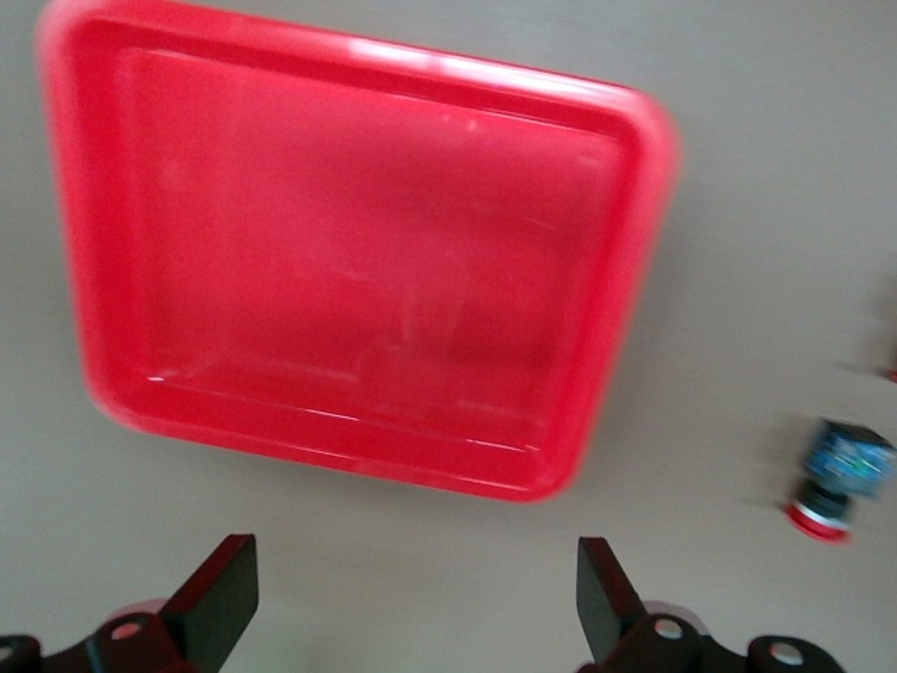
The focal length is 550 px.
Aligning the claw with the red tray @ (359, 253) in the end effector's frame takes 4.8cm to the left and 10.2cm up.
The remaining forward travel before the fingers are even with the red tray is 18.6cm.
